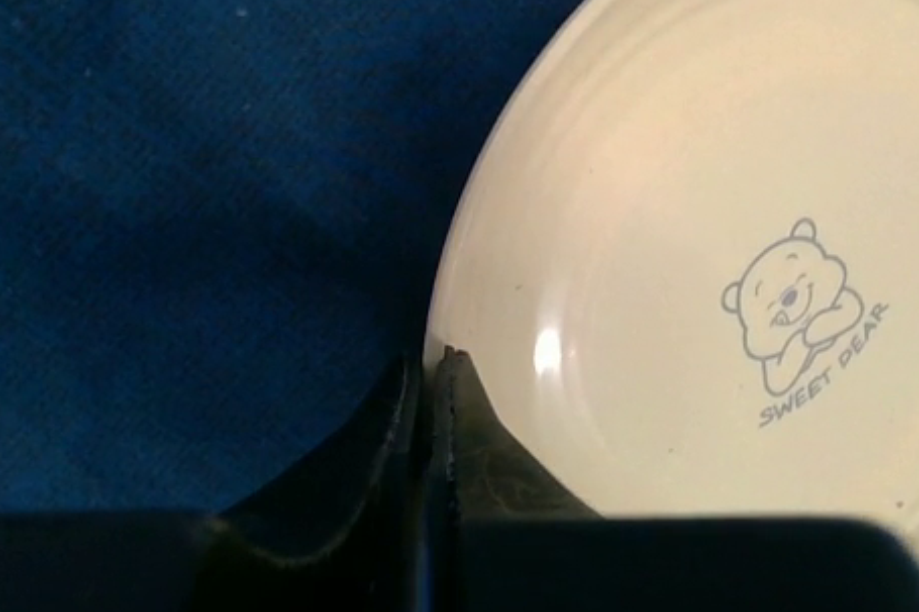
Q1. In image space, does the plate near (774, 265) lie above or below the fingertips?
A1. above

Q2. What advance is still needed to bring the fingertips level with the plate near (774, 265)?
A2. 3.9 cm

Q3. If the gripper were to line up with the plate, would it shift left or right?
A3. right

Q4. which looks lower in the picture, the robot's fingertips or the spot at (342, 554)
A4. the spot at (342, 554)

